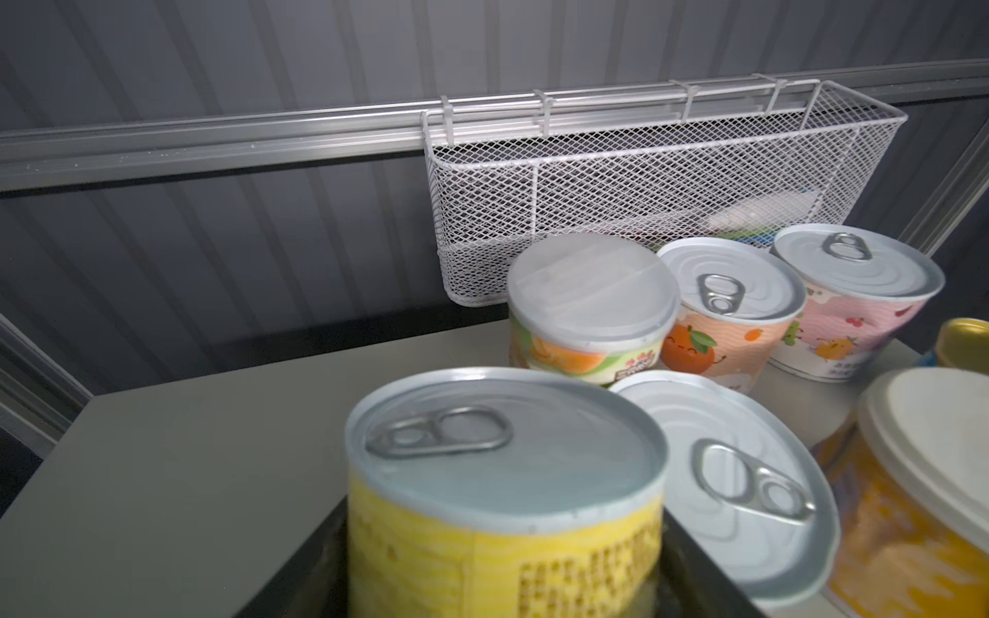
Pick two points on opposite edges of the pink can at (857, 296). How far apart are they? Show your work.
True span: about 8.6 cm
Edges: (856, 372), (858, 228)
Span in pixels = sqrt((858 - 856)^2 + (372 - 228)^2) = 144 px
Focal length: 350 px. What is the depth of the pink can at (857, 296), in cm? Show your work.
Distance = focal length * true span / span in pixels = 350 * 8.6 / 144 = 20.9 cm
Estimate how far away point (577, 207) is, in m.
0.251
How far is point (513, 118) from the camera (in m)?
0.307
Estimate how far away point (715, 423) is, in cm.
12.9
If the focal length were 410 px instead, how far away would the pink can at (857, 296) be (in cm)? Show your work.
Distance = focal length * true span / span in pixels = 410 * 8.6 / 144 = 24.5 cm
